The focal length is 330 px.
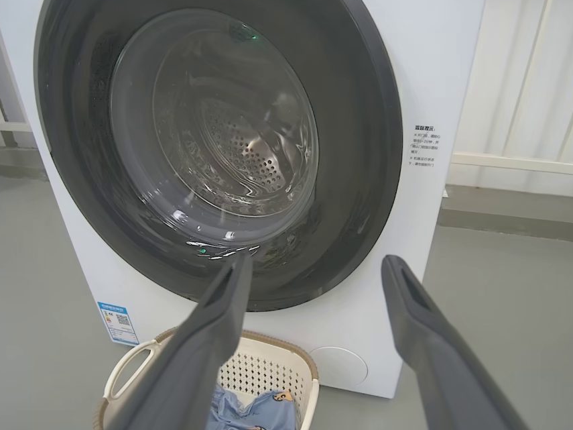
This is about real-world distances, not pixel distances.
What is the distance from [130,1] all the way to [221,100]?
0.468 ft

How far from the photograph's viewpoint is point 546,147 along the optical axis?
1072 mm

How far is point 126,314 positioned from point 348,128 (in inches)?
21.61

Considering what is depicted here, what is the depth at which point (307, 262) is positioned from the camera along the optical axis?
42.4 centimetres

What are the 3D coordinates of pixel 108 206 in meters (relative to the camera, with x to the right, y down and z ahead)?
(-0.260, -0.011, 0.492)

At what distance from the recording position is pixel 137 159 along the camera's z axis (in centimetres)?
48.7

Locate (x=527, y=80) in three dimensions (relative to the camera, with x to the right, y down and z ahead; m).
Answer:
(0.762, -0.426, 0.978)

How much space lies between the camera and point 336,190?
0.376 metres

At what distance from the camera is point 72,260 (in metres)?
0.986

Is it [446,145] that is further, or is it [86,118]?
[86,118]

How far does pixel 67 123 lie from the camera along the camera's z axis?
0.443m

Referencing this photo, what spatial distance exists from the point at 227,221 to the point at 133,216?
0.136 metres

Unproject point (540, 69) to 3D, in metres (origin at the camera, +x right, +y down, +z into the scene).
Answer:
(0.814, -0.467, 0.986)

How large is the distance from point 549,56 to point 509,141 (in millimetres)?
284

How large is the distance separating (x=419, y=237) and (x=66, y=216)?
1.802 feet

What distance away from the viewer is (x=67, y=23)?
14.61 inches

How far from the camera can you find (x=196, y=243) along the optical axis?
0.499 m

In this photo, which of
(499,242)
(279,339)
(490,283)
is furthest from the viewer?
(499,242)

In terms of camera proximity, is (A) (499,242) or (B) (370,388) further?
(A) (499,242)

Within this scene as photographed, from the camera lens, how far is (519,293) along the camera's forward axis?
0.828m

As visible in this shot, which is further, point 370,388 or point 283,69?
point 370,388

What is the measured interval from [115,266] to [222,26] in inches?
16.90

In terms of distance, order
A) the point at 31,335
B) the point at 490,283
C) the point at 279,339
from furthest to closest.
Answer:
the point at 490,283
the point at 31,335
the point at 279,339
